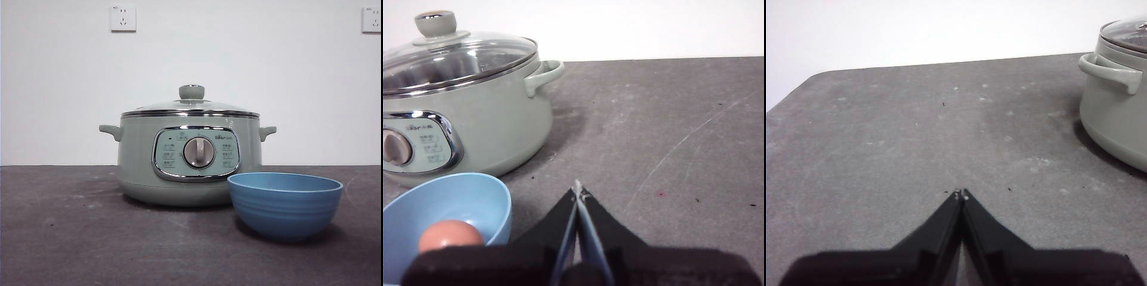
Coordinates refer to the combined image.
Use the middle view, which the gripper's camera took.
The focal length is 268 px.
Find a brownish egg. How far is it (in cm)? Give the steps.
Pixel: (450, 235)
Edge pixels: (420, 239), (478, 230)
Apparent size = √((478 - 420)² + (239 - 230)²) = 59 px
Physical size ≈ 5.0 cm
Depth = focal length · physical size / apparent size = 268 · 5.0 / 59 = 22.7 cm
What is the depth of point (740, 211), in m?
0.272
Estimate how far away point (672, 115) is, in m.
0.456
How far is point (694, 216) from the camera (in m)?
0.273
